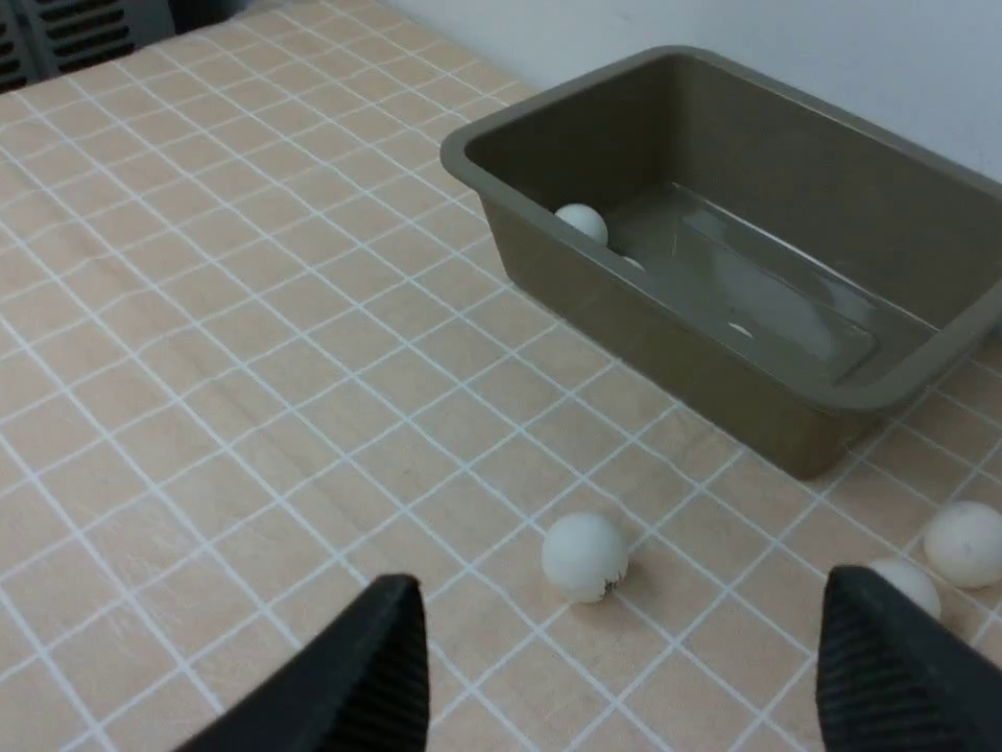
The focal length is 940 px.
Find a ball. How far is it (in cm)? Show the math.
Position in the image: (968, 534)
Edge pixels: (940, 575), (1001, 515)
Apparent span = √((1001 − 940)² + (575 − 515)²) = 86 px
Real span ≈ 3.9 cm
Depth = focal length × real span / apparent span = 940 × 3.9 / 86 = 42.6 cm
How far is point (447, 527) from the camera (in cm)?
46.4
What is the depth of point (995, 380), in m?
0.559
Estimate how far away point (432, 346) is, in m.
0.556
